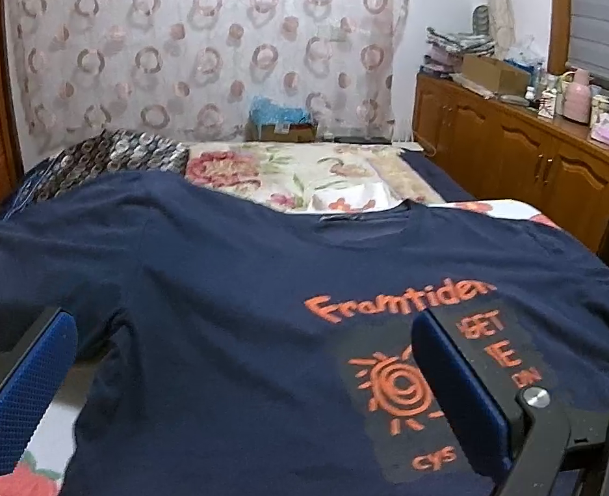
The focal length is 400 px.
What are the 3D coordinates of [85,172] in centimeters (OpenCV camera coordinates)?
(-23.0, -7.7, 37.5)

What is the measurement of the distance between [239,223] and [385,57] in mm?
1995

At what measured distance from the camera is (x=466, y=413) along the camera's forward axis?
3.25 inches

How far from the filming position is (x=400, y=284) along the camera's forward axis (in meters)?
0.384

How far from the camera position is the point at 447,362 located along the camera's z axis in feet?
0.307

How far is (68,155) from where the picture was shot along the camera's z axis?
39.3 cm

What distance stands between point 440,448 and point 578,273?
0.960ft

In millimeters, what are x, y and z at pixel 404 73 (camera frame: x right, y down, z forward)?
(605, -977, 2118)

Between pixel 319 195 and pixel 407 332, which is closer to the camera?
pixel 407 332

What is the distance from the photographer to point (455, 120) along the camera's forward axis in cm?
190.2

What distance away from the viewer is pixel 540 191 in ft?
4.632

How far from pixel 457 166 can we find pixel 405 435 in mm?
1922

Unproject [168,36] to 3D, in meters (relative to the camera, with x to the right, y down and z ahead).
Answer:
(-0.655, -1.050, 1.723)

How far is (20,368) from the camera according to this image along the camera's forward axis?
0.241 feet

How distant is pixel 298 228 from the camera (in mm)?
449

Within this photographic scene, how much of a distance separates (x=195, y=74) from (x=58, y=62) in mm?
752

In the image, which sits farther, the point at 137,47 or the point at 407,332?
the point at 137,47

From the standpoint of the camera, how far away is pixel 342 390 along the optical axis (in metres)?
0.275

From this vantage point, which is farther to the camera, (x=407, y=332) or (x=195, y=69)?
(x=195, y=69)

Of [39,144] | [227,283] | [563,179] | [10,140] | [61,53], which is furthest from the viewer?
[39,144]

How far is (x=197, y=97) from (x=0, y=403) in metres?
2.091

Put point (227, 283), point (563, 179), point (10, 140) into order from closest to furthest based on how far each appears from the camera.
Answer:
point (227, 283) → point (10, 140) → point (563, 179)

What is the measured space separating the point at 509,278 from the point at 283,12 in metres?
1.894
